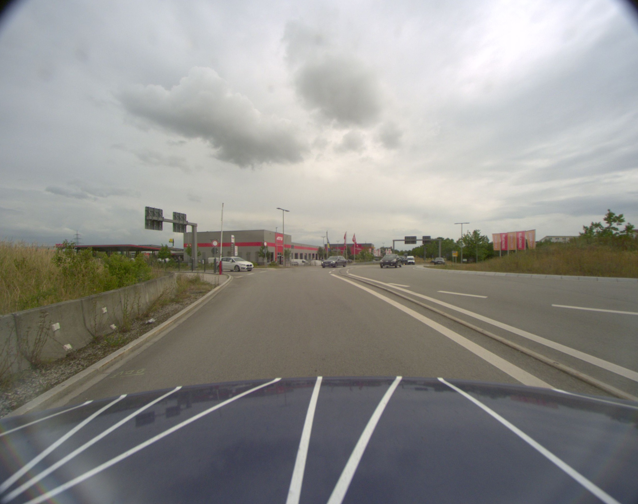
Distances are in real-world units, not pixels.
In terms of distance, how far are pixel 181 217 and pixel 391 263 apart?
31721 mm

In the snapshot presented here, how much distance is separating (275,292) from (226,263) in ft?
53.4

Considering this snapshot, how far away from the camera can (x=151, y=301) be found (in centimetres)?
645

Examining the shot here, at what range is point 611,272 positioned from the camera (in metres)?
12.8

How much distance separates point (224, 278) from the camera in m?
16.4

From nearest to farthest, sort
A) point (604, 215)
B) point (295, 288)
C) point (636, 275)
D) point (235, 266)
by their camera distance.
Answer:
point (295, 288) → point (636, 275) → point (235, 266) → point (604, 215)

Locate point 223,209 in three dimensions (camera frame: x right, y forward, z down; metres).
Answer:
(-7.85, 19.46, -3.43)

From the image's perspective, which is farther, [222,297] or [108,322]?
[222,297]

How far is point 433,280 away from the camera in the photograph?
12862mm

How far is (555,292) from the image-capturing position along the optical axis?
8469 millimetres

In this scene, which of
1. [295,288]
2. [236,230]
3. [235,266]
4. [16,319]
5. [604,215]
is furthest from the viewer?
[236,230]

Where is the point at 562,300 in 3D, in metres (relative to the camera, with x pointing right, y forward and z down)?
(7.51, 7.17, 1.52)

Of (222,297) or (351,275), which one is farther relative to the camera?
(351,275)

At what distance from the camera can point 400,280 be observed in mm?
13226

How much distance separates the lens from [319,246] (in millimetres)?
61205

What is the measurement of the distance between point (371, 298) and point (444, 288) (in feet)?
13.2

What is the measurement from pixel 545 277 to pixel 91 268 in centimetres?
1985

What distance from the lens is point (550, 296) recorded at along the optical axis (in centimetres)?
793

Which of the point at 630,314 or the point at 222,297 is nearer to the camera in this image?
the point at 630,314

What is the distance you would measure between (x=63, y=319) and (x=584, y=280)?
703 inches

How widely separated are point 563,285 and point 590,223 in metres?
46.5

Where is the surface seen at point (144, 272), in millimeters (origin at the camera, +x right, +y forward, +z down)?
(-5674, 7636, 672)

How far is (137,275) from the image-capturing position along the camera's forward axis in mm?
7448
